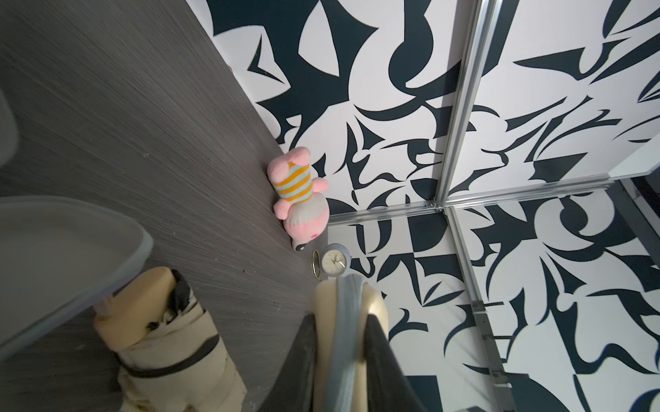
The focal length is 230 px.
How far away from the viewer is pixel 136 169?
211 mm

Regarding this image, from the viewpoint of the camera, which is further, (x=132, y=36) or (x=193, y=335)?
(x=132, y=36)

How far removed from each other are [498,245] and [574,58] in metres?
0.510

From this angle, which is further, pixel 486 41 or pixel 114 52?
pixel 486 41

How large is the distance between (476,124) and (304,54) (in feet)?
1.398

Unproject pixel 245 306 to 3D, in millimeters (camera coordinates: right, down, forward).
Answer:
(-133, 149, 339)

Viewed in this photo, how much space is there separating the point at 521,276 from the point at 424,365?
14.99 inches

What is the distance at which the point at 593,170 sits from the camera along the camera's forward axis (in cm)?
72.0

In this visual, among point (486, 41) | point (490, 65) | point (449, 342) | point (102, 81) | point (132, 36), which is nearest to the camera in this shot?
point (102, 81)

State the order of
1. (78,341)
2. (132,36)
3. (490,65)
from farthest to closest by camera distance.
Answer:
(490,65)
(132,36)
(78,341)

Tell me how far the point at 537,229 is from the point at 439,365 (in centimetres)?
50.3

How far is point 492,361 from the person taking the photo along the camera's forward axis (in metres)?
0.613

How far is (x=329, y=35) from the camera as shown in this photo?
383mm

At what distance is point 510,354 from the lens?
618 mm

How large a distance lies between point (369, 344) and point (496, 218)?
0.890 m

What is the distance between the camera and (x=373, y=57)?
0.418 meters

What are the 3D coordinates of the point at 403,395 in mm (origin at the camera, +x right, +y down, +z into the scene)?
(16, 45, 56)

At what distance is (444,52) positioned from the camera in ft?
1.361

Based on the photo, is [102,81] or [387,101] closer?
[102,81]

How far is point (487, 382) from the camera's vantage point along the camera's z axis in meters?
0.609

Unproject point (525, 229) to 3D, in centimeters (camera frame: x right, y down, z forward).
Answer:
(61.2, 9.5, 74.9)

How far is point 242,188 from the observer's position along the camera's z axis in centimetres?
37.1

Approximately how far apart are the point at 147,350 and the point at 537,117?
76.5 centimetres
